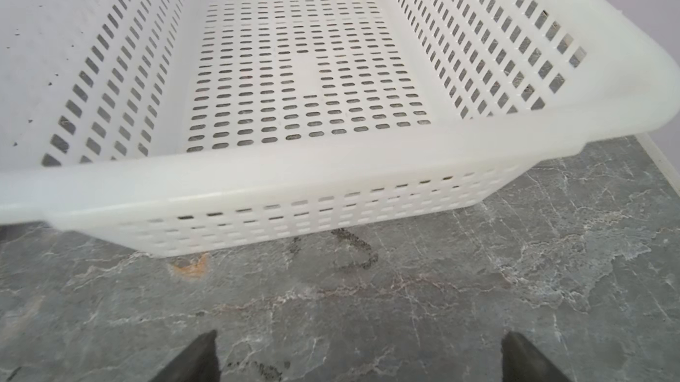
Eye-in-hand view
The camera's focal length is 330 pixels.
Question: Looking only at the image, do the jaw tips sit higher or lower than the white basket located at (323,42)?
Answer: lower

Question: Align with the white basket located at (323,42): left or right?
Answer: left

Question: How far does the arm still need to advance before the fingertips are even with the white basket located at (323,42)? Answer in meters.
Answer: 0.248 meters

